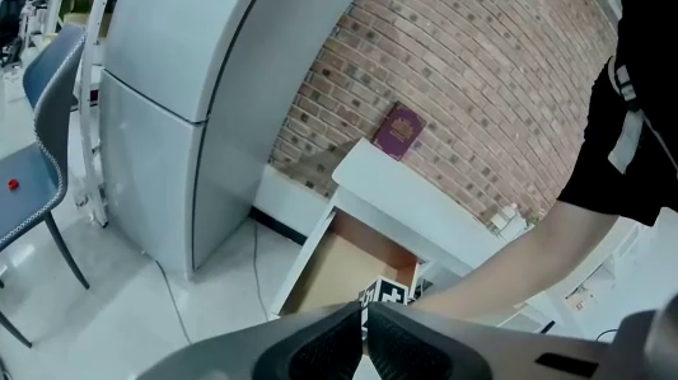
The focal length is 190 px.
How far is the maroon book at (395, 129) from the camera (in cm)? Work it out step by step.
True size ~ 16.3 cm
Opposite edges: (383, 121), (414, 142)
Size in pixels = sqrt((414 - 383)**2 + (142 - 121)**2) = 37 px
Distance from the camera = focal length * true size / size in pixels = 190 * 16.3 / 37 = 83.7 cm
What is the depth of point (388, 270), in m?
0.59
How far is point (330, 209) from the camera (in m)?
0.45
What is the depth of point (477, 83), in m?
0.70
